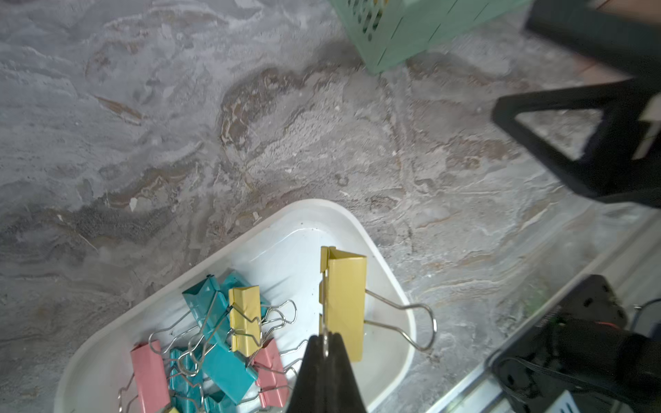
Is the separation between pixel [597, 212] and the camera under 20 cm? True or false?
False

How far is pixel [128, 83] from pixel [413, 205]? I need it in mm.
339 mm

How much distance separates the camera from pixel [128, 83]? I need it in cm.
24.3 cm

